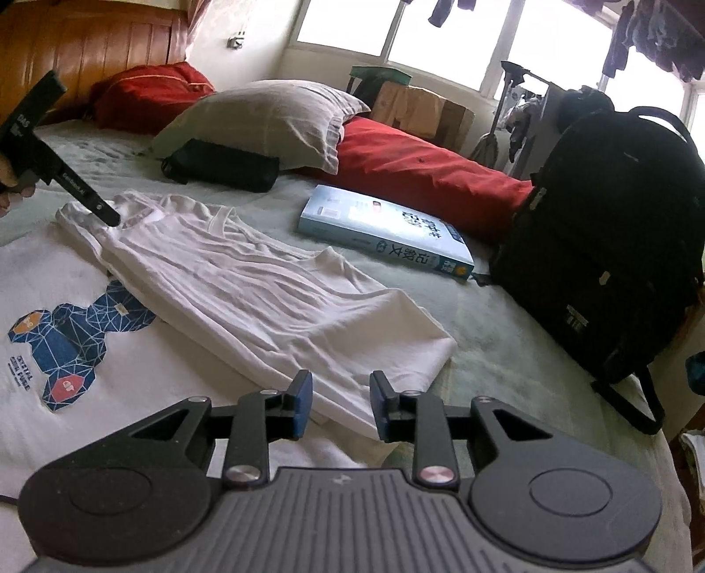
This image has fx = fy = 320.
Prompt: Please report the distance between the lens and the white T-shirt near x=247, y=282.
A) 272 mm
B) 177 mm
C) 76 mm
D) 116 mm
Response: A

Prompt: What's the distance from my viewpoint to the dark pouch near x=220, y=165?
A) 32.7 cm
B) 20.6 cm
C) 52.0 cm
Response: C

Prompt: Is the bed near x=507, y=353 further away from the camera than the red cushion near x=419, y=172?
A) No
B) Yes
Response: A

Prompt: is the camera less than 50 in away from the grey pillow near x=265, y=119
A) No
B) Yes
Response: B

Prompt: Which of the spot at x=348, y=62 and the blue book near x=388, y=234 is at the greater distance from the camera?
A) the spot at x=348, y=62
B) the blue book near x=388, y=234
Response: A

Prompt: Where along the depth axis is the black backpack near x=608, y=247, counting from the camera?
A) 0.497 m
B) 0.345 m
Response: B

